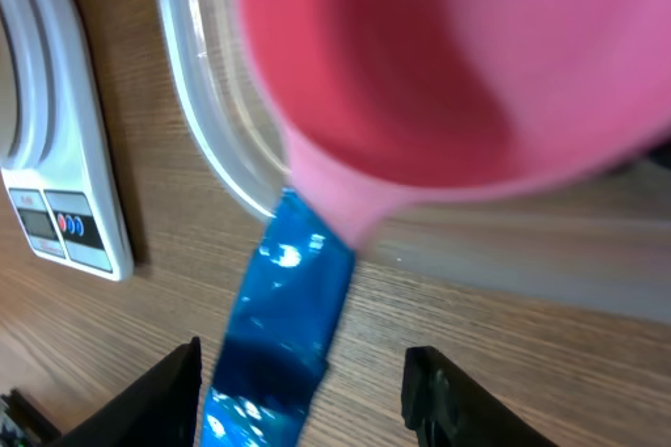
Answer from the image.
Which half of the photo could be discarded by mistake without losing the part of the white scale at pixel (55, 167), left or right?
Right.

To keep a napkin apart from the white scale at pixel (55, 167), which side of the photo, left or right, should it be placed on?
Right.

